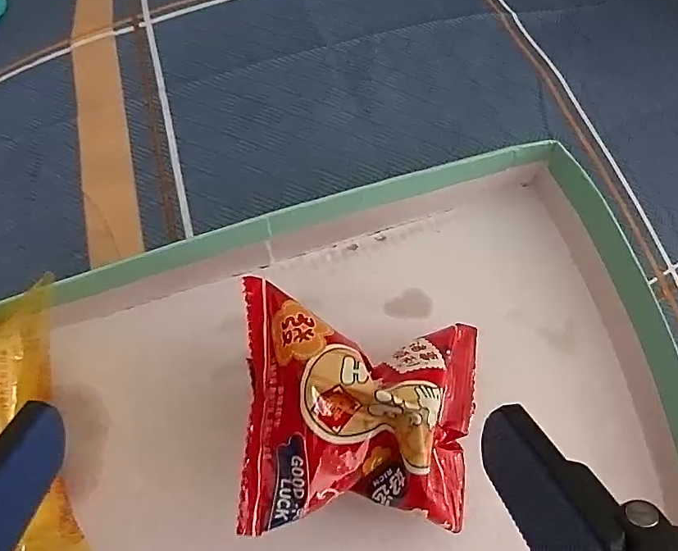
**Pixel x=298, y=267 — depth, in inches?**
7.6 inches

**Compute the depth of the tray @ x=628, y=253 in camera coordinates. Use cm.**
17.0 centimeters

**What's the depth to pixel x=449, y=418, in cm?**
15.0 centimeters

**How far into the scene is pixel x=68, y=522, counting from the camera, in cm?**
14.4 centimeters

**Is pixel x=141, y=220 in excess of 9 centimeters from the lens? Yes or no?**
Yes

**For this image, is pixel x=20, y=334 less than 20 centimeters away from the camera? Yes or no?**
Yes

